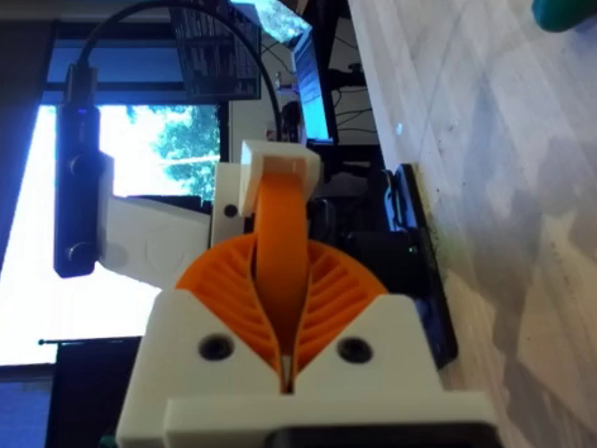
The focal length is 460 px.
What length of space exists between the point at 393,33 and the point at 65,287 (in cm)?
199.2

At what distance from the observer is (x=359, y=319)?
0.417 feet

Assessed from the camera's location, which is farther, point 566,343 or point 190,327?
point 566,343

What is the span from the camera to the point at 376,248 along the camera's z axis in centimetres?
42.1

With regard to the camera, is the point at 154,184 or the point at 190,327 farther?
the point at 154,184

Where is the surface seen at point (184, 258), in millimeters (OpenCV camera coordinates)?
(-76, 23, 303)

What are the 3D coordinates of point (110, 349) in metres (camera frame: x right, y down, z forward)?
(-0.712, 0.478, 1.721)

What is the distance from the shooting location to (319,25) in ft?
3.20

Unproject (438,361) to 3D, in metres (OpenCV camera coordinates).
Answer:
(0.118, 0.117, 0.402)

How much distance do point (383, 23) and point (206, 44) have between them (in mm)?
1201

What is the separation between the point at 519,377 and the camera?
0.997ft

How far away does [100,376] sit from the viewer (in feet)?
5.50

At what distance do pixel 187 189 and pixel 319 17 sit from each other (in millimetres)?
1637

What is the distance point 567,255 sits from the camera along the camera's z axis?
0.26m

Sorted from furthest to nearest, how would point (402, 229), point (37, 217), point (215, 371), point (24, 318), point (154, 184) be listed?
point (154, 184) > point (37, 217) > point (24, 318) > point (402, 229) > point (215, 371)

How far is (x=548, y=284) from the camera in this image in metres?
0.27

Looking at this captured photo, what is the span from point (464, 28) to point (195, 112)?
235.2 centimetres

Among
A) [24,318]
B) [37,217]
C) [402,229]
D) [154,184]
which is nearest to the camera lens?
[402,229]

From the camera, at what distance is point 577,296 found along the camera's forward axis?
0.25 meters

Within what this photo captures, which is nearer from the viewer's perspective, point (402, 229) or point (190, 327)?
point (190, 327)

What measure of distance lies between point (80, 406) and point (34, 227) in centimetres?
95.1

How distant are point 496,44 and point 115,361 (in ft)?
5.69

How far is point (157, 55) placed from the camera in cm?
246.6
